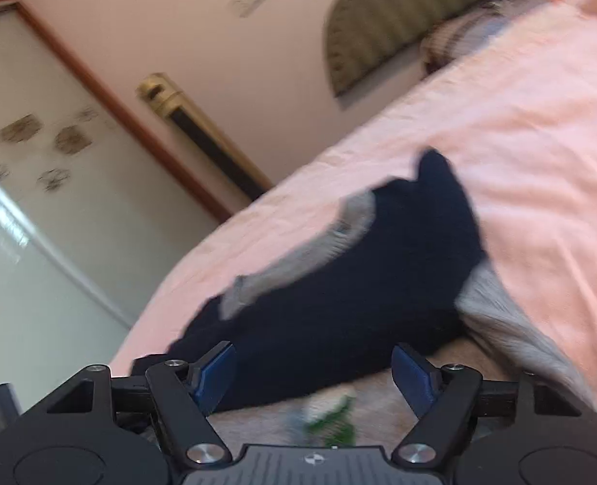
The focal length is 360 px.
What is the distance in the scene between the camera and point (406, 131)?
16.14 inches

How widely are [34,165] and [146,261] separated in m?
0.56

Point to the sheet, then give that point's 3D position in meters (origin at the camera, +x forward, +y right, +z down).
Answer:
(583, 158), at (0.154, 0.161, -0.051)

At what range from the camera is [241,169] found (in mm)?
1286

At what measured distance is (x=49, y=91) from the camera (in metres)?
1.19

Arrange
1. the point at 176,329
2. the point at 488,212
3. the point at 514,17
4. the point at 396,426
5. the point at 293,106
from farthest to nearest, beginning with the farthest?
the point at 293,106
the point at 514,17
the point at 176,329
the point at 488,212
the point at 396,426

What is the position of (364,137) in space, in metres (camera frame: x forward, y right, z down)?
(0.516, 0.097, -0.157)

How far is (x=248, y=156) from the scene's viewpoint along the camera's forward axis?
1.46 m

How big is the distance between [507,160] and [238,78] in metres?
1.29

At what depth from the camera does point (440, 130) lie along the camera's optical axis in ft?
1.08

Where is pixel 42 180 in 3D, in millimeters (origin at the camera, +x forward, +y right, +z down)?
(1015, -893, -231)

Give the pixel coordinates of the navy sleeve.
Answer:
[366,279]

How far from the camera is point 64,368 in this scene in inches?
30.54

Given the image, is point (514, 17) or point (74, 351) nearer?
point (514, 17)

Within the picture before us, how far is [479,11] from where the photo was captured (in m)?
0.81

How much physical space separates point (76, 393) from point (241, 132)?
1.44 m

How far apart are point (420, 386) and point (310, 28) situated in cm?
134.6

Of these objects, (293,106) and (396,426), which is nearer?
(396,426)

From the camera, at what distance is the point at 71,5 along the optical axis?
3.823ft
